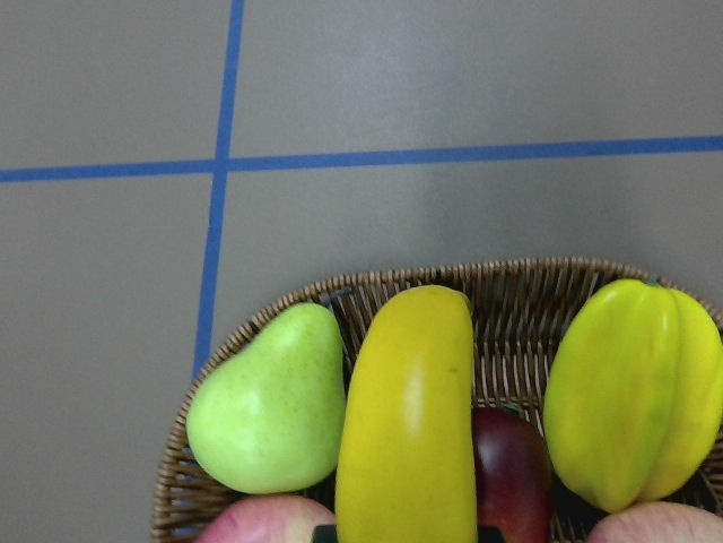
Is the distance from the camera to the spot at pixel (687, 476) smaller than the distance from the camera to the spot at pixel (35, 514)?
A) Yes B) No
A

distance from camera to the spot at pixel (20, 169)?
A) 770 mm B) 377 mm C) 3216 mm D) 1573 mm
B

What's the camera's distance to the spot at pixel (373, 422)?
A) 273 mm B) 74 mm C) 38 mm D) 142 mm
D

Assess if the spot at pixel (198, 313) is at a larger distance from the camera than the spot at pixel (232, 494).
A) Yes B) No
A

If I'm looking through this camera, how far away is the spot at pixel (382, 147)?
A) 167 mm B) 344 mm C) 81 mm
B

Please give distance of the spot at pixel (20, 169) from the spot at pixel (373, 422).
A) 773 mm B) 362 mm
B

